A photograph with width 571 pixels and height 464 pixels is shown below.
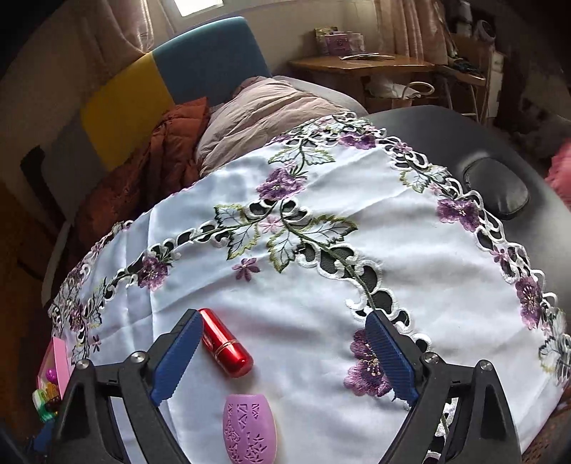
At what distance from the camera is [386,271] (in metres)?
0.183

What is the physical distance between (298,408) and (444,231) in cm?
21.7

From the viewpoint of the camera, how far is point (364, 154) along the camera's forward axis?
0.902ft

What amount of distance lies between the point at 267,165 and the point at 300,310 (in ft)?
0.725

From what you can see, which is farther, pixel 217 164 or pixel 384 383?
pixel 217 164

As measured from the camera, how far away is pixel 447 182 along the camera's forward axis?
217 mm

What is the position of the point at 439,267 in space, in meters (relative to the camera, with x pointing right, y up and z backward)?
(0.145, -0.016, -0.168)

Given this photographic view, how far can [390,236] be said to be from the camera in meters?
0.200

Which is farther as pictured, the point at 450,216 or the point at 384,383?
the point at 450,216

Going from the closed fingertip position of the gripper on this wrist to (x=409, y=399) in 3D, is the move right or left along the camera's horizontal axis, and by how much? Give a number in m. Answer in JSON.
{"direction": "right", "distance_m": 0.044}

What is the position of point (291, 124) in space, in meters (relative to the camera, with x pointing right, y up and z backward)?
(0.015, 0.254, -0.391)

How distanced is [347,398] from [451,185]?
0.885ft

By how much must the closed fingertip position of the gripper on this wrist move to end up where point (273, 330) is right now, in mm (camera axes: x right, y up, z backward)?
(-11, -33, -52)

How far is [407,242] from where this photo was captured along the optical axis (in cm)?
19.1

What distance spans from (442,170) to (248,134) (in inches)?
14.47

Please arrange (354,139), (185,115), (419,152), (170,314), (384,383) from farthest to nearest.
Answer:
(185,115) → (354,139) → (419,152) → (170,314) → (384,383)

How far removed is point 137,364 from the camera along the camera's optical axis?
0.061 metres

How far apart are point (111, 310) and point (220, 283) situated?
0.191 m

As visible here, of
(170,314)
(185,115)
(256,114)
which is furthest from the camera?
(185,115)

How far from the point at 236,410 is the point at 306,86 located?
0.756 m

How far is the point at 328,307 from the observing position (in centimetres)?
17.9

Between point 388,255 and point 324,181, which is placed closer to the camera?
point 388,255

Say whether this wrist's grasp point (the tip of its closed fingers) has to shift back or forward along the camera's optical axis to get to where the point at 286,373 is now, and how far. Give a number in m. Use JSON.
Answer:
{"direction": "forward", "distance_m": 0.029}

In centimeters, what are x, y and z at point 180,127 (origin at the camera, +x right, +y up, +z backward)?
(-27.9, 32.6, -47.4)

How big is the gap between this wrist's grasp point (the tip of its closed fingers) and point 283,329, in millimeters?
59

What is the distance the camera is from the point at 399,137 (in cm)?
28.3

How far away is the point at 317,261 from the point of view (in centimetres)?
20.8
